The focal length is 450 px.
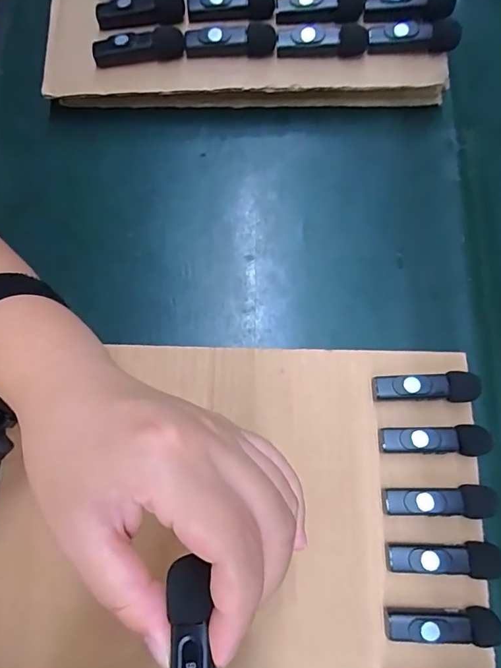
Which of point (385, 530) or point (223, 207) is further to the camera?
point (223, 207)

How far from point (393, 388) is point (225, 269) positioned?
138 millimetres

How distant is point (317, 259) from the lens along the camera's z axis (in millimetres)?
319

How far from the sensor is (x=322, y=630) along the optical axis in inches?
10.11

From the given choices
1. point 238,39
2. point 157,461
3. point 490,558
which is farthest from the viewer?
point 238,39

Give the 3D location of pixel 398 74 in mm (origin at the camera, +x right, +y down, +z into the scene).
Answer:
(106, -185, 319)

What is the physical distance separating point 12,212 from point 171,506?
0.278 meters

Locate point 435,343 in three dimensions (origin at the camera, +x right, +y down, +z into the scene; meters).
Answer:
(0.124, 0.006, 0.299)

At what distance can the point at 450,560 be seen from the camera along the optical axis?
255 millimetres

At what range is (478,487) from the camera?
26.6cm

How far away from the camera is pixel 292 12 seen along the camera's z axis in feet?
1.056

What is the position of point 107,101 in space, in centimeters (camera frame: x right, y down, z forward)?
(-10.7, -17.4, 33.4)

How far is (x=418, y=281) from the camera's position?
0.310m

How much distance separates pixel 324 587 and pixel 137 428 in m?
0.179

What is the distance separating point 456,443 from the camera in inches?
10.65

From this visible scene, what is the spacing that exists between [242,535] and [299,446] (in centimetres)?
14.3

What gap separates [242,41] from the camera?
31.7 cm

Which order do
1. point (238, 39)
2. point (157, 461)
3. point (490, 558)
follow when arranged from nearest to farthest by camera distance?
point (157, 461) < point (490, 558) < point (238, 39)

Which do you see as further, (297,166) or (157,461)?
(297,166)

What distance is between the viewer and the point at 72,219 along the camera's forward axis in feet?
1.083

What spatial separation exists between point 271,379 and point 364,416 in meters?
0.064

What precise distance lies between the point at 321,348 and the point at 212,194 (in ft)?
0.454

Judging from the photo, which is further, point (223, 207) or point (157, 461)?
point (223, 207)
